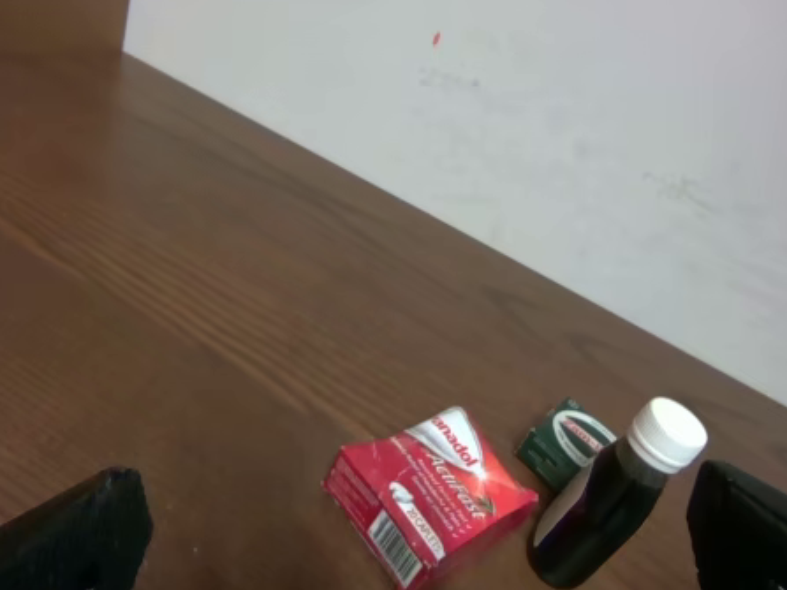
Q1. If the gripper's shell got scuffed by the bottle at pixel (599, 509), which side, left or right in the camera's view, would the scuff least likely be on?
A1. Left.

Q2. For someone behind the camera facing the same way, is the green packet at pixel (560, 448) on their left-hand side?
A2. No.

